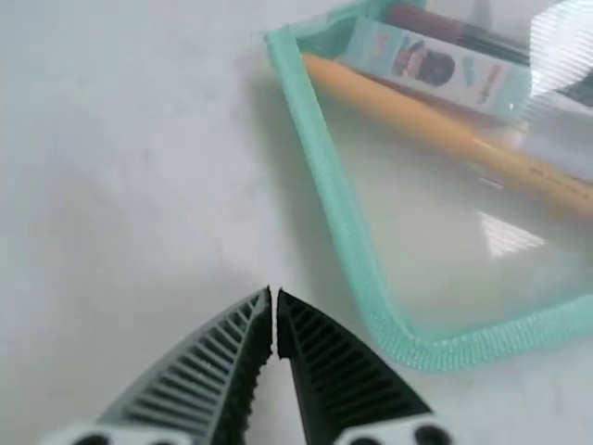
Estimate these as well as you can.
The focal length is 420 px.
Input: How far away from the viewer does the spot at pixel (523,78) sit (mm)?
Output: 157
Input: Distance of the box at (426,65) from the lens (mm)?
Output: 165
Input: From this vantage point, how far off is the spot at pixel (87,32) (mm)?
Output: 200
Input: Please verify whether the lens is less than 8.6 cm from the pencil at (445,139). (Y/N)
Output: N
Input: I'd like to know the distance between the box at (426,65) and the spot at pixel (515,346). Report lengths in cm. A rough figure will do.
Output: 11
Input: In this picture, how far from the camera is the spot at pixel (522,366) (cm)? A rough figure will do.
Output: 14
